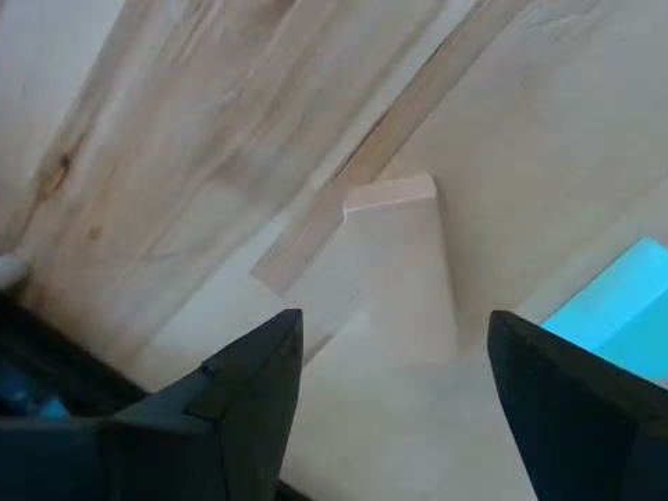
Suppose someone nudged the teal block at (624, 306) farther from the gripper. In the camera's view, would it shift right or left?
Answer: right
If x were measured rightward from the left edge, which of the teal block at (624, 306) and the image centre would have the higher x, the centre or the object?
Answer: the object
